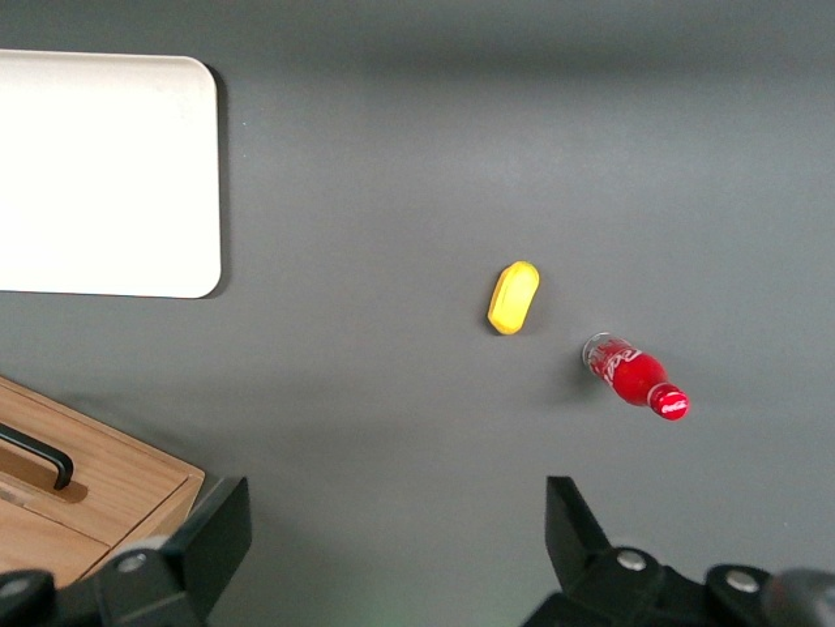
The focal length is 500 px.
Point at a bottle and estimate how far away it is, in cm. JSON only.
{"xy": [636, 375], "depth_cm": 46.9}
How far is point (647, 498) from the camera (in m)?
0.63
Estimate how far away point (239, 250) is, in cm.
57.7
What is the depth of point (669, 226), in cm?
57.4
